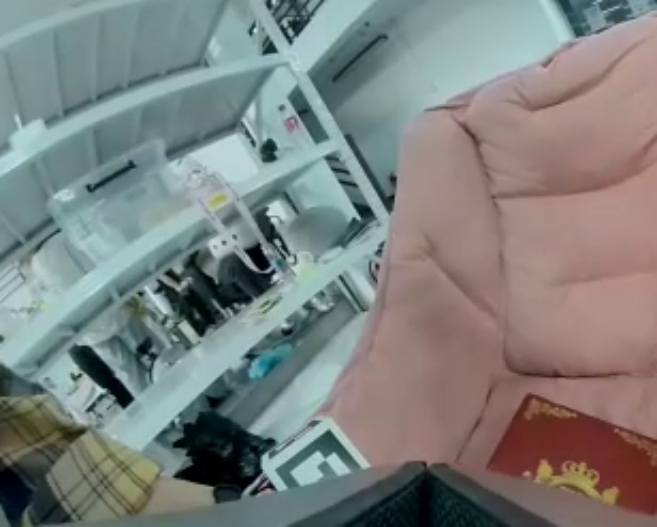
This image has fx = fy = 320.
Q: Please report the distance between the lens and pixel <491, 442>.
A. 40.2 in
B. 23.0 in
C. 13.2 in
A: C.
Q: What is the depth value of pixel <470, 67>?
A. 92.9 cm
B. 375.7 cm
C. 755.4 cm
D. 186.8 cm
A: B.
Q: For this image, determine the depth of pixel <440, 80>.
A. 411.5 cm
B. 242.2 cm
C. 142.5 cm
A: A.
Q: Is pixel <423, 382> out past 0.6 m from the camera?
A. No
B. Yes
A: A.
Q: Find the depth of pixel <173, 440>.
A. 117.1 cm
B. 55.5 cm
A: A.
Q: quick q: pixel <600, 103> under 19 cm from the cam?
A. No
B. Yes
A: A.
